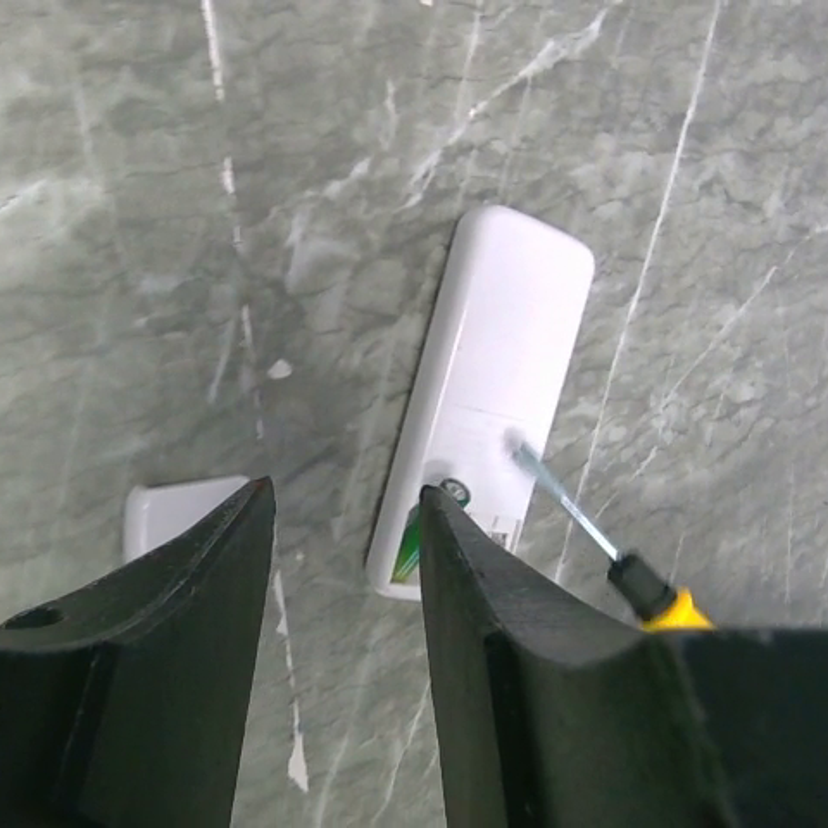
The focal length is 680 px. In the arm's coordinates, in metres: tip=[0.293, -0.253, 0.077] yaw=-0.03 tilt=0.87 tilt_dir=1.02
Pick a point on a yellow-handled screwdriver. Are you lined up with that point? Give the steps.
Yellow-handled screwdriver: at (663, 608)
Spot straight below the gripper: (247, 447)
Offset right in the picture ≈ 0.105 m
Offset up in the picture ≈ -0.047 m
Picture right, in the arm's axes = (cos(yaw), sin(yaw)) = (cos(-0.03), sin(-0.03)) = (1.000, -0.030)
Picture up, in the arm's axes = (-sin(yaw), cos(yaw)) = (0.030, 1.000)
Move = offset right × picture right + offset up × picture up = 0.105 × (1.000, -0.030) + (-0.047) × (0.030, 1.000) = (0.104, -0.050) m
New position = tip + move = (0.293, -0.253) + (0.104, -0.050) = (0.397, -0.303) m
Distance to move = √(0.104² + (-0.050)²) = 0.115 m
Lined up (within 0.02 m)? 0.115 ≥ 0.02, so no
